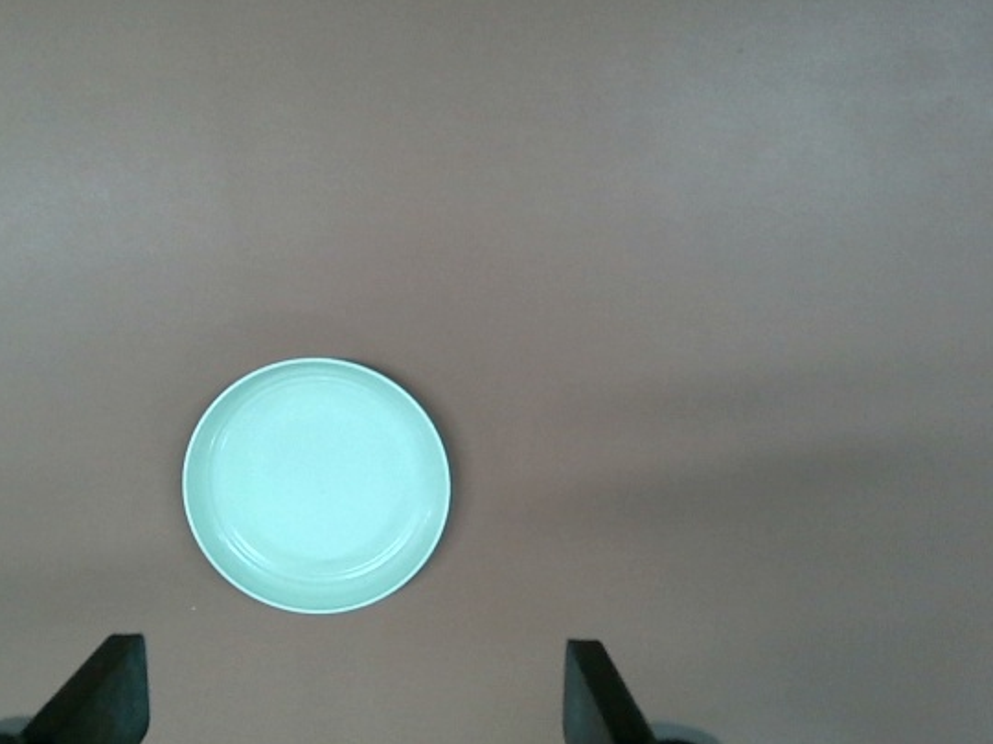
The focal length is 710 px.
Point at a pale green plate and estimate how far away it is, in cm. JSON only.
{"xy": [317, 467], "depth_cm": 54.7}
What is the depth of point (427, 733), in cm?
59.1
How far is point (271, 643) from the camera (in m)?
0.577
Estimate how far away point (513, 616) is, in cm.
57.2
